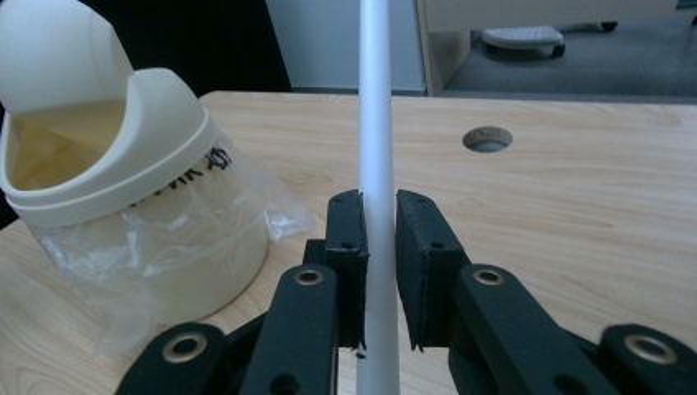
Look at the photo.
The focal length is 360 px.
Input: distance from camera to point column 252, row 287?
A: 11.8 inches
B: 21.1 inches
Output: A
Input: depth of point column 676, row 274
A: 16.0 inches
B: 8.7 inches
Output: B
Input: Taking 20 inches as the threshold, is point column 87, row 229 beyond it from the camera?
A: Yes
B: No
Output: B
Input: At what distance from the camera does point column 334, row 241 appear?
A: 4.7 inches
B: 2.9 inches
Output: B
